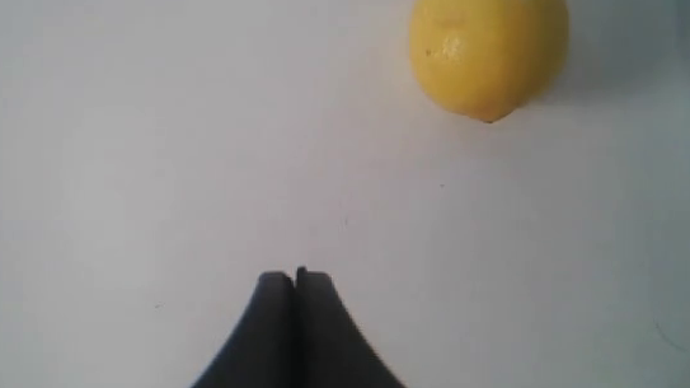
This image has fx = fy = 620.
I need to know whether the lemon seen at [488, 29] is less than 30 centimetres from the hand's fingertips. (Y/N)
Y
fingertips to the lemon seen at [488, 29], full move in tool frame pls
6.8 centimetres right, 3.5 centimetres up, 11.5 centimetres forward
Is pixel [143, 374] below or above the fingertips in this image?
below
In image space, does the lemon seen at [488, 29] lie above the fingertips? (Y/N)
Y
